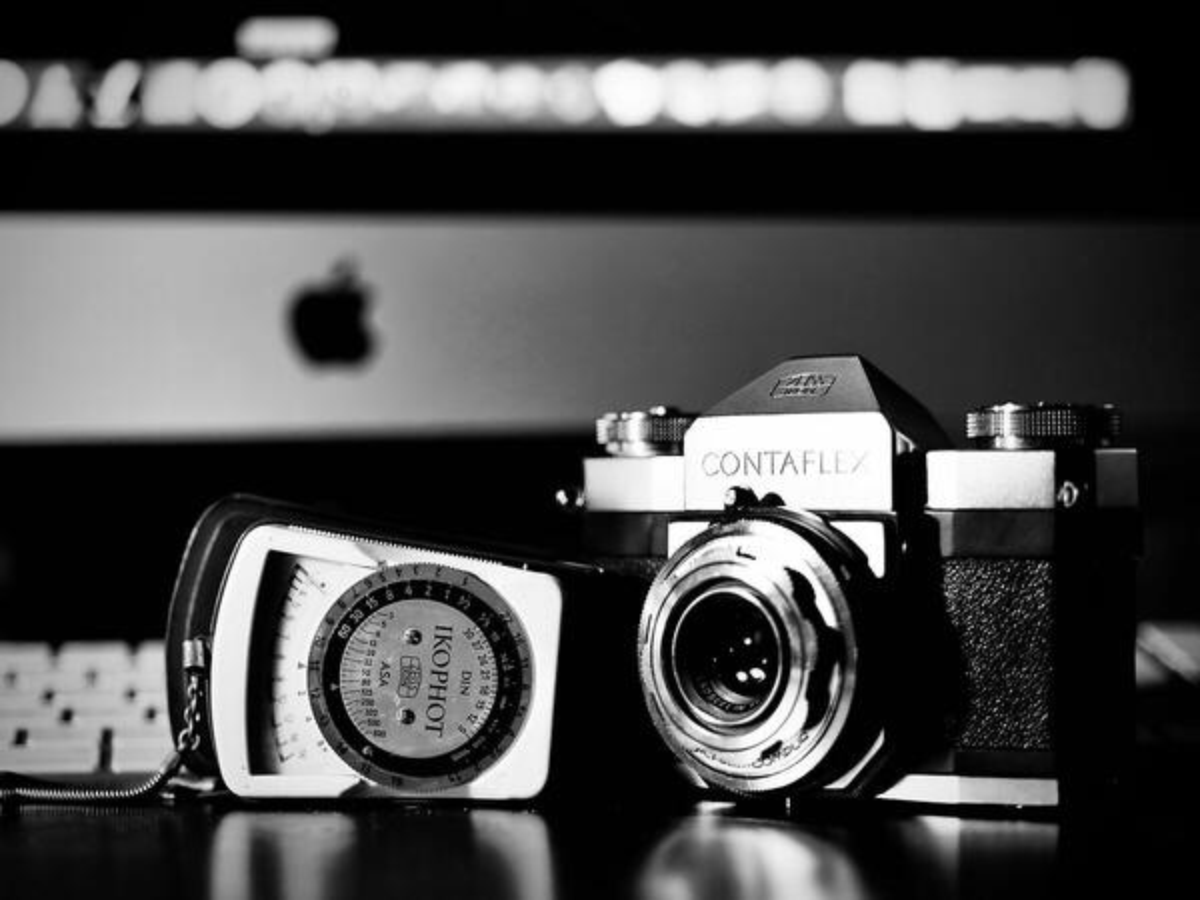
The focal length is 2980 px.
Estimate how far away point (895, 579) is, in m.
0.612
